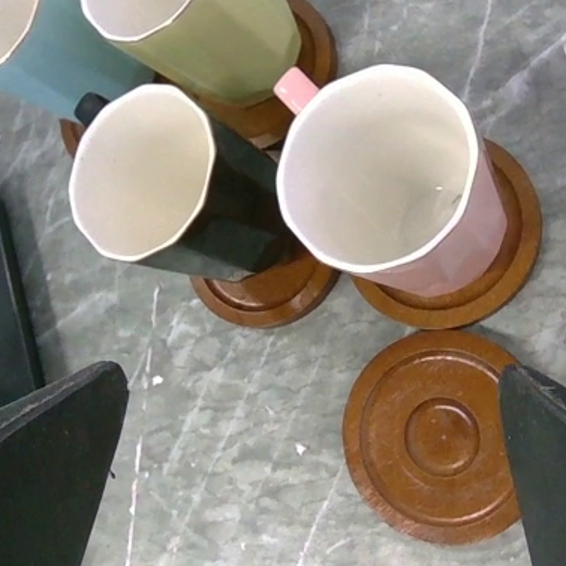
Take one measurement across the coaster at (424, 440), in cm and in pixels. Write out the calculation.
Actual size ≈ 10.7 cm
Opposite edges: (428, 333), (432, 541)
Apparent size = √((432 − 428)² + (541 − 333)²) = 208 px
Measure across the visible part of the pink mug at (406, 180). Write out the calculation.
Actual size ≈ 8.6 cm
Opposite edges: (277, 184), (493, 178)
Apparent size = √((493 − 277)² + (184 − 178)²) = 216 px
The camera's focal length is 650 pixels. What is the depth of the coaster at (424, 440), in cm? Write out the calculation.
Distance from the camera = focal length × actual size / apparent size = 650 × 10.7 / 208 = 33.4 cm
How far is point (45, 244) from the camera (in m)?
0.484
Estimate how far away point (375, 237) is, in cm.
32.6
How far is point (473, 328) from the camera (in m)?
0.347
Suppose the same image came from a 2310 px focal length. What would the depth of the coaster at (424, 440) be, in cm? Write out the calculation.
Distance from the camera = focal length × actual size / apparent size = 2310 × 10.7 / 208 = 118.8 cm
